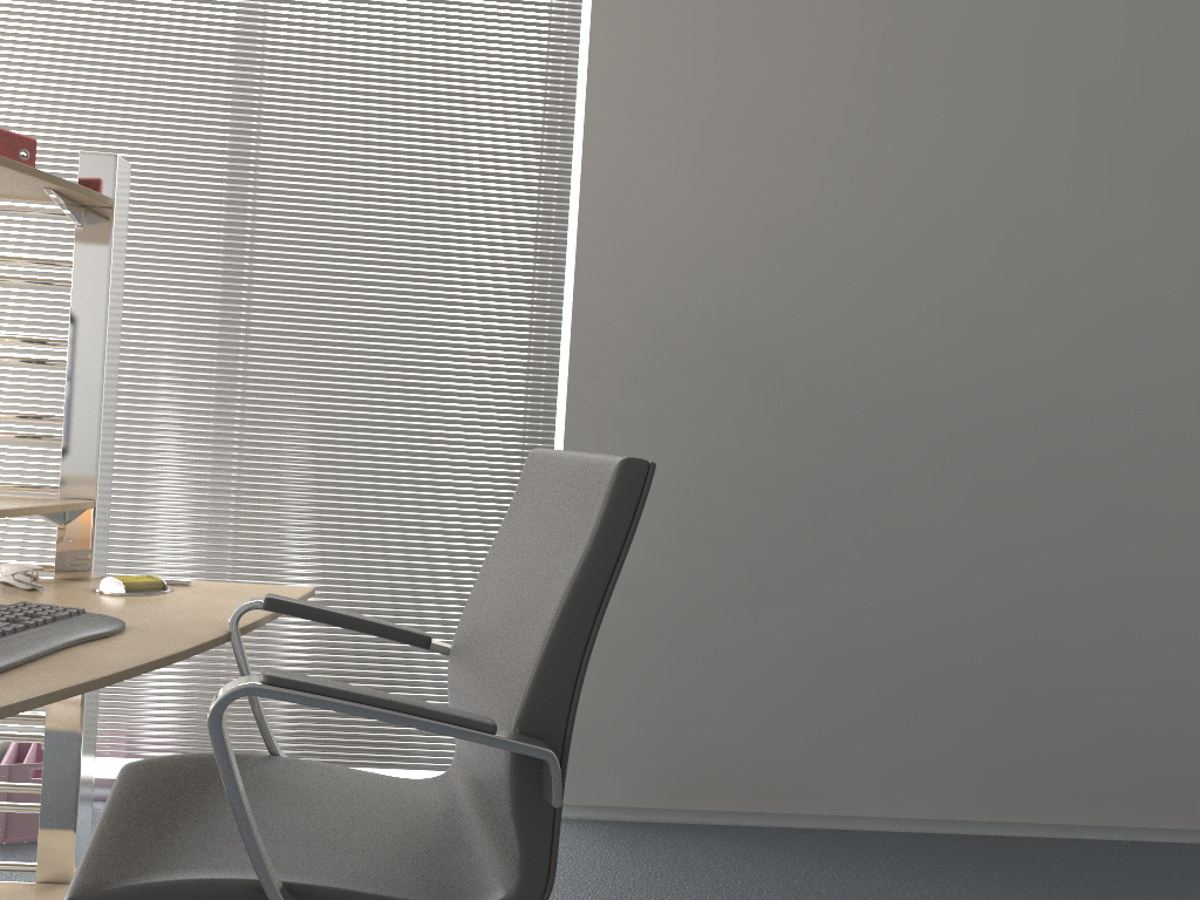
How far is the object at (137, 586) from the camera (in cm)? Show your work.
Endpoints: (97, 587), (168, 583)
Actual size ~ 13.2 cm
Size in the image = sqrt((168 - 97)**2 + (587 - 583)**2) = 71 px
Focal length ~ 1040 px
Depth = focal length * actual size / size in the image = 1040 * 13.2 / 71 = 193.4 cm
